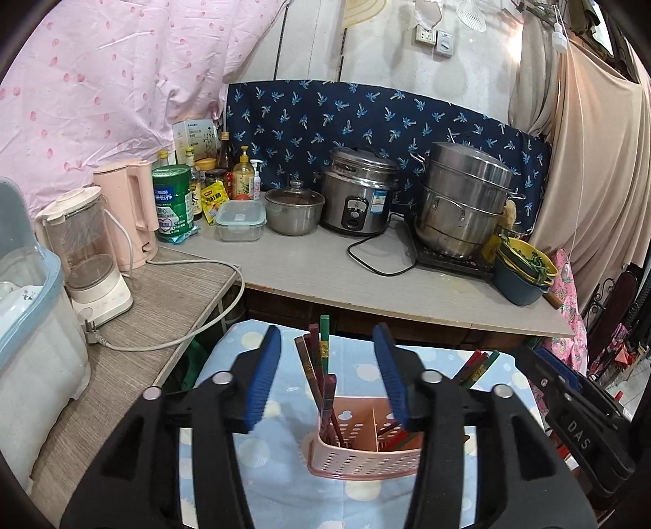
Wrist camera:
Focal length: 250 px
### To reach where the small pot at (295, 208) sits, must the pink perforated utensil holder at (362, 416) move closer to the camera or farther from the camera? Answer in JSON.
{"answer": "farther"}

### is the pink perforated utensil holder at (362, 416) down or up from the small pot at (295, 208) in the frame
Answer in JSON.
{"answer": "down"}

### Suppose the fingers open to 0.3 m. Is the small pot at (295, 208) too wide to slip between them? Answer in JSON.
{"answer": false}

